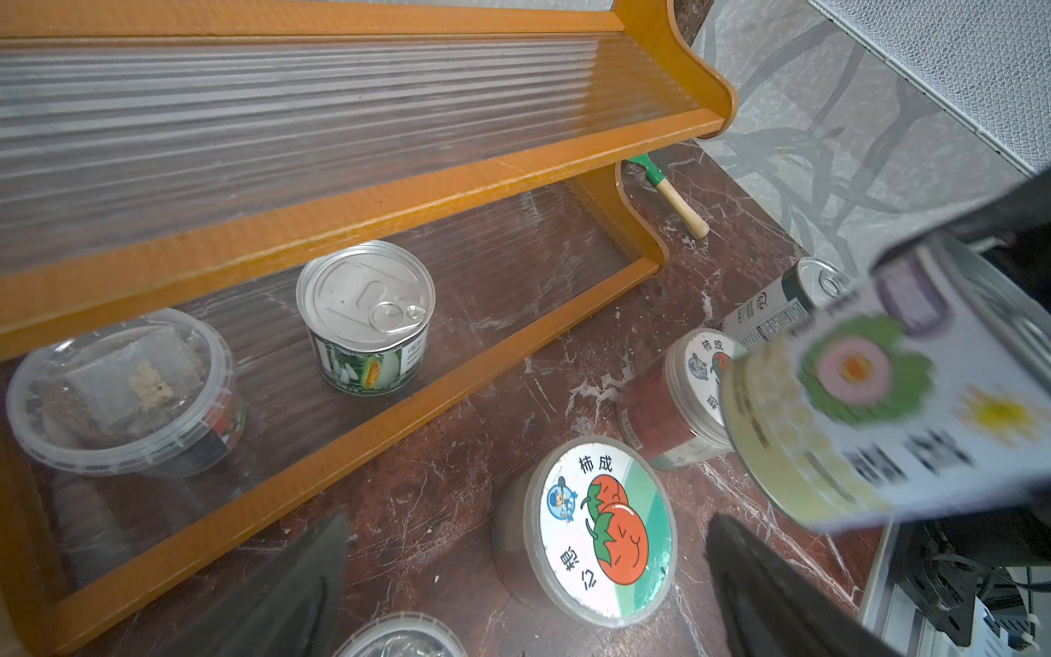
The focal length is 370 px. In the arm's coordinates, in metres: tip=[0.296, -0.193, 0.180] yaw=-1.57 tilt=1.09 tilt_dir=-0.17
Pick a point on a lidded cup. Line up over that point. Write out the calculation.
Lidded cup: pixel (120, 392)
Spot straight below the gripper: (439, 568)
Offset right in the picture ≈ -0.152 m
Offset up in the picture ≈ 0.055 m
Picture right, in the arm's axes = (cos(yaw), sin(yaw)) = (cos(-1.57), sin(-1.57)) = (0.001, -1.000)
Picture up, in the arm's axes = (-sin(yaw), cos(yaw)) = (1.000, 0.001)
Move = offset right × picture right + offset up × picture up = -0.152 × (0.001, -1.000) + 0.055 × (1.000, 0.001) = (0.055, 0.152) m
Target = tip + move = (0.296, -0.193) + (0.055, 0.152) = (0.351, -0.041) m
Length of the move = √(0.055² + 0.152²) = 0.162 m
Lined up before moving (within 0.02 m)? 0.162 ≥ 0.02, so no
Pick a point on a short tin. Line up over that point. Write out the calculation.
Short tin: pixel (364, 313)
Spot straight below the gripper: (439, 568)
Offset right in the picture ≈ -0.067 m
Offset up in the picture ≈ 0.113 m
Picture right, in the arm's axes = (cos(yaw), sin(yaw)) = (cos(-1.57), sin(-1.57)) = (0.001, -1.000)
Picture up, in the arm's axes = (-sin(yaw), cos(yaw)) = (1.000, 0.001)
Move = offset right × picture right + offset up × picture up = -0.067 × (0.001, -1.000) + 0.113 × (1.000, 0.001) = (0.113, 0.067) m
Target = tip + move = (0.296, -0.193) + (0.113, 0.067) = (0.409, -0.126) m
Length of the move = √(0.113² + 0.067²) = 0.131 m
Lined up before moving (within 0.02 m)? 0.131 ≥ 0.02, so no
